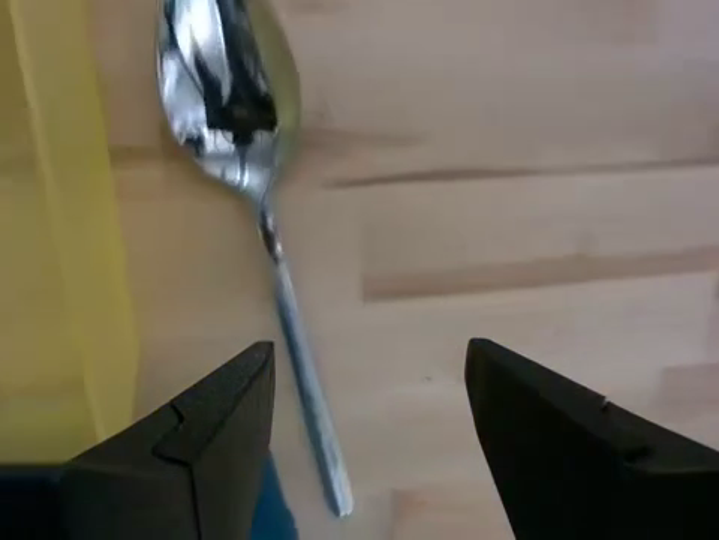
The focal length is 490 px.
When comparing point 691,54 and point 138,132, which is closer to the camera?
point 138,132

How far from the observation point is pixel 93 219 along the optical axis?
151 mm

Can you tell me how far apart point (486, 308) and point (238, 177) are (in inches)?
4.24

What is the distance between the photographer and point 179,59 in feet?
0.411

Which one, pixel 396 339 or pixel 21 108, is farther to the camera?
pixel 396 339

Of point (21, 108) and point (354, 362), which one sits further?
point (354, 362)

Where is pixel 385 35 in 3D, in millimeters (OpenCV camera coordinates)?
(8, -75, 156)

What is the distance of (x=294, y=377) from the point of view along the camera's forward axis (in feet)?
0.603

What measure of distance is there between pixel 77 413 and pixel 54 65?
0.384ft

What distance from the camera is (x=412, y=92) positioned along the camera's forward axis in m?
0.163

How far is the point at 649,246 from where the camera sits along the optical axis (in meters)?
0.204

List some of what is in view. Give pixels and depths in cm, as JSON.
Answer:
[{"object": "silver spoon", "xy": [237, 173], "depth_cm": 14.7}]

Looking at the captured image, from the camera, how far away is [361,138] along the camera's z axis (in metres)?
0.164

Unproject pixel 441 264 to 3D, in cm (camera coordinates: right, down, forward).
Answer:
(3.0, -0.2, 18.5)

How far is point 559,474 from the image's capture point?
72 millimetres

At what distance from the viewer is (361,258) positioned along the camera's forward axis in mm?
176

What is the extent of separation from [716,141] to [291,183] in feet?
0.544

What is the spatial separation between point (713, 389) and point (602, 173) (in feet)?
0.415
